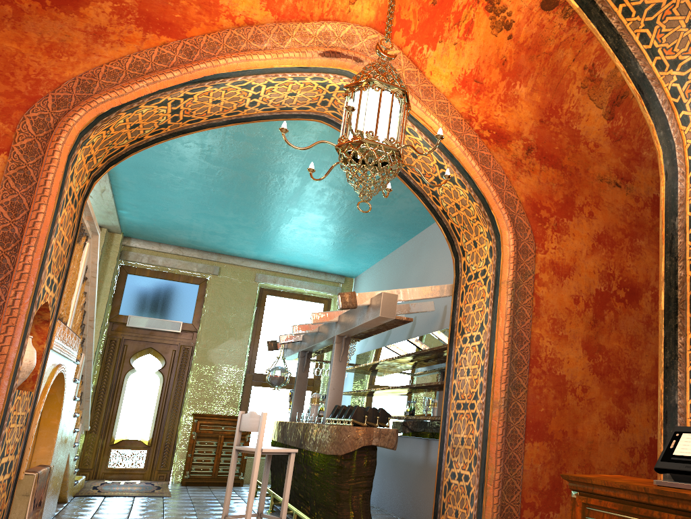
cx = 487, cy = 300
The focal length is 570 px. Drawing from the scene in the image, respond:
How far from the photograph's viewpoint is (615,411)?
6006 millimetres

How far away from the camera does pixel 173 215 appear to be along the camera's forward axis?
9.52 metres

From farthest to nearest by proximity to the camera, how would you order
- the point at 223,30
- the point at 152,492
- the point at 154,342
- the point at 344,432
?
1. the point at 154,342
2. the point at 152,492
3. the point at 344,432
4. the point at 223,30

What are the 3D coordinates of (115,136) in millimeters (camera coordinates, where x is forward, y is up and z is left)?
(4675, 1337, 3025)

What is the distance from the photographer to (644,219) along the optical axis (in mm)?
6657

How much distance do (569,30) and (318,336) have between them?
513 cm

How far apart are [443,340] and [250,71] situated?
4192 mm

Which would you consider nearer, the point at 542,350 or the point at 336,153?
the point at 542,350

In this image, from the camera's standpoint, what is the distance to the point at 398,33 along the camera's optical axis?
17.1 feet

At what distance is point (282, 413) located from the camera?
11856mm

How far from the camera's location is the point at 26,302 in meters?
3.76

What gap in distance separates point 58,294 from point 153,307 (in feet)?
23.4

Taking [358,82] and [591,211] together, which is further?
[591,211]

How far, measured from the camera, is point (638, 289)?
6436mm

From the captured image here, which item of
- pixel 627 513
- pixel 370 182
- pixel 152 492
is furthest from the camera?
pixel 152 492

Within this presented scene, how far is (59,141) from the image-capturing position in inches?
155

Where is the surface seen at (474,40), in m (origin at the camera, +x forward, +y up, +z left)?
(5.49, 2.48, 0.13)

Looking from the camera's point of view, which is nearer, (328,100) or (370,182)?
(370,182)

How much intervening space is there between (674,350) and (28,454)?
197 inches

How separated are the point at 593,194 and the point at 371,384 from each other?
5786mm

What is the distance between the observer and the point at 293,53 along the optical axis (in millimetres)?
4833

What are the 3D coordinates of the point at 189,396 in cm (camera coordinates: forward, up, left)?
(1101, -183, 560)

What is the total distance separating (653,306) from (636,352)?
1.98ft
